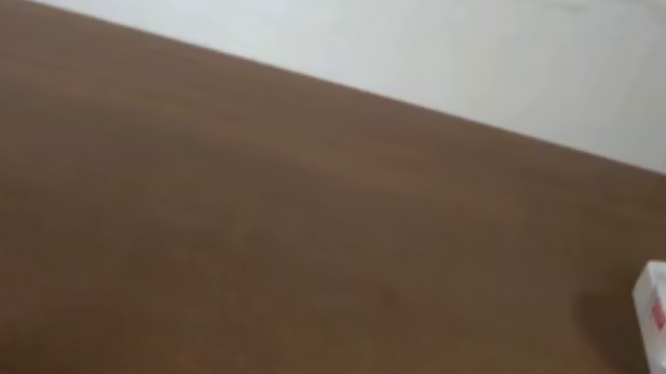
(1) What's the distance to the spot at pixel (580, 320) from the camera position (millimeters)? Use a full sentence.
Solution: From the lens, the spot at pixel (580, 320) is about 417 mm away.
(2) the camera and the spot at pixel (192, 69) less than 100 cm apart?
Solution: Yes
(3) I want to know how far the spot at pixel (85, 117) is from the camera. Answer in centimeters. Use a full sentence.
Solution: The distance between the lens and the spot at pixel (85, 117) is 49.4 cm.
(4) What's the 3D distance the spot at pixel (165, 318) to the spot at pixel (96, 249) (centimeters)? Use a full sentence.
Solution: The segment joining the spot at pixel (165, 318) and the spot at pixel (96, 249) has a length of 6.0 cm.
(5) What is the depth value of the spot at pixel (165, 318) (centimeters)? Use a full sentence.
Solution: From the viewpoint of this photo, the spot at pixel (165, 318) is 35.0 cm away.
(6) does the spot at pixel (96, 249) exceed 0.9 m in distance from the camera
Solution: No
